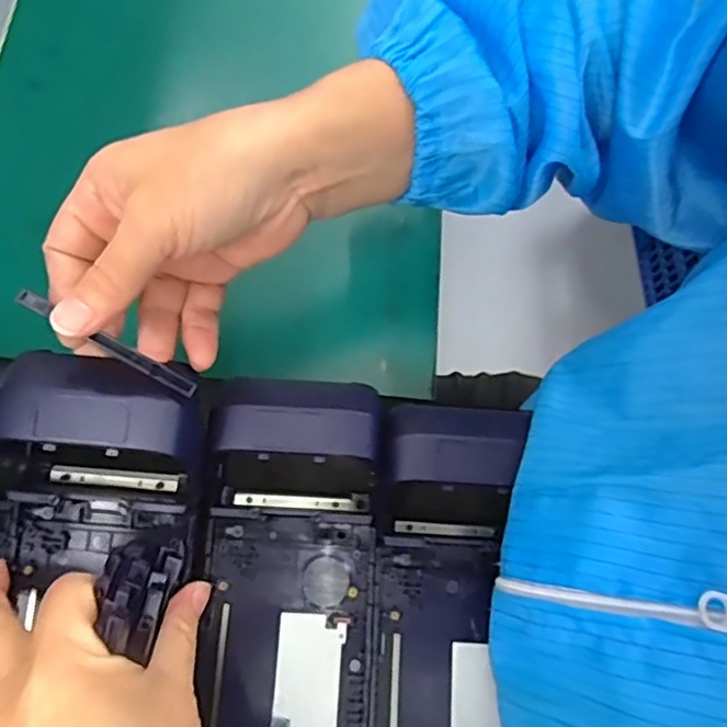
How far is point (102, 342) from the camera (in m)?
0.247
